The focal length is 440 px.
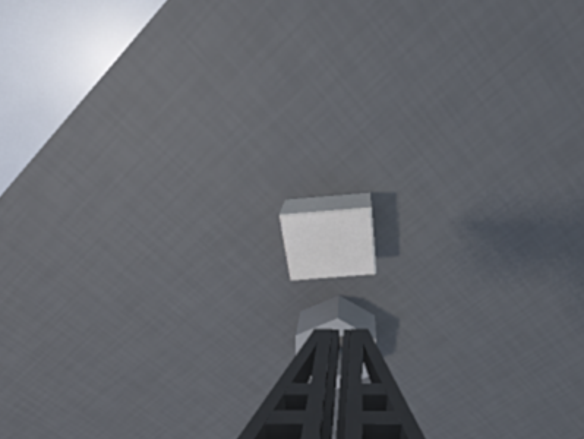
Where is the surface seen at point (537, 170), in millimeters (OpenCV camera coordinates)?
(91, -18, 153)

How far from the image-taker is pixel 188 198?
6.94 inches

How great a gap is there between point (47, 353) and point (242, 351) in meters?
0.088

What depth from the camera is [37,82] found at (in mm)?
168

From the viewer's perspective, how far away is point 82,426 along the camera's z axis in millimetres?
232

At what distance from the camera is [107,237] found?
188mm

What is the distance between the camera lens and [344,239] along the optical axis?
15.6 centimetres

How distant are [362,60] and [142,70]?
0.073 metres

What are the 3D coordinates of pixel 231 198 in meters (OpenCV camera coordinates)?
(-0.021, -0.008, 0.174)

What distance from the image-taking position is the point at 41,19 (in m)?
0.160

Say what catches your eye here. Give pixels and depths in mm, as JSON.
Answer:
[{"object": "block", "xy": [328, 236], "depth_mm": 156}]

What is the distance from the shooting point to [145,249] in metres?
0.188

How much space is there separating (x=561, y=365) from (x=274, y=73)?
0.579 feet

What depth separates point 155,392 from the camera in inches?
8.59
